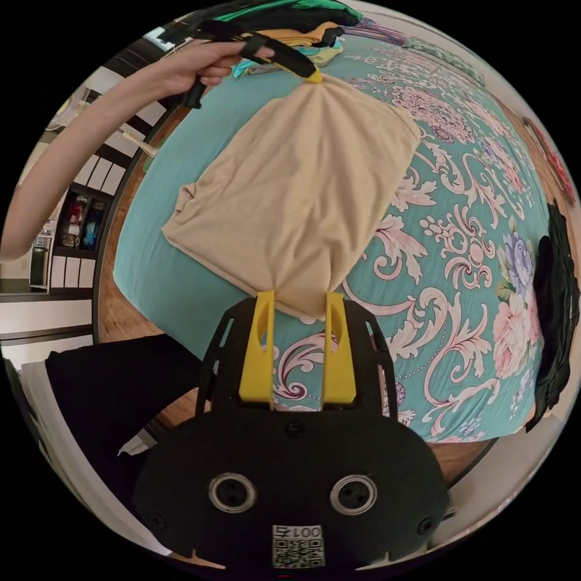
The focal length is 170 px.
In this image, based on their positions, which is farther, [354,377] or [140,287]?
[140,287]

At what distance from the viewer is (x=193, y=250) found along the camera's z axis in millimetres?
201

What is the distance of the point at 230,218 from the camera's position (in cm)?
18.6

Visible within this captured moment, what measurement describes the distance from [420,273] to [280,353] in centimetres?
18.1

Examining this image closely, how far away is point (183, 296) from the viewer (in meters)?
0.21

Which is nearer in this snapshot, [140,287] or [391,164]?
[391,164]

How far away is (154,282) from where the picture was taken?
0.23 metres

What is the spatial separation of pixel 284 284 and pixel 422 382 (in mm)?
198

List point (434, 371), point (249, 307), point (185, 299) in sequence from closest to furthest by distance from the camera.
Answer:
point (249, 307) < point (434, 371) < point (185, 299)

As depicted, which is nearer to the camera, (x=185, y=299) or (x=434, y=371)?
(x=434, y=371)

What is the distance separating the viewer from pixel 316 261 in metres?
0.17

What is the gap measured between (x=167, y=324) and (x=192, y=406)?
1.14 metres

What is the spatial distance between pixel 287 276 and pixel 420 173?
0.757 ft

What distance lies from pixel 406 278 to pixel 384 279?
27 millimetres

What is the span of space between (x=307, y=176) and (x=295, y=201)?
0.128 ft

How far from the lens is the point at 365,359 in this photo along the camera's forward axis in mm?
72

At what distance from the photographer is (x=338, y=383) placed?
64 mm

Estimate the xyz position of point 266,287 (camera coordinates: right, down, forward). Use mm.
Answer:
(-27, -11, 176)

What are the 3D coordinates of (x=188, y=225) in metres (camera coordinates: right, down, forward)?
(-0.144, -0.100, 0.199)

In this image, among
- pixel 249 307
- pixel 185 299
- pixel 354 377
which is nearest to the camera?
pixel 354 377

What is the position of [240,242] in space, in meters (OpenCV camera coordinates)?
(-0.059, -0.062, 0.183)

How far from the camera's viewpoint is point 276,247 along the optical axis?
0.571 feet

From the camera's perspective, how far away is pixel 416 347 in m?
0.15
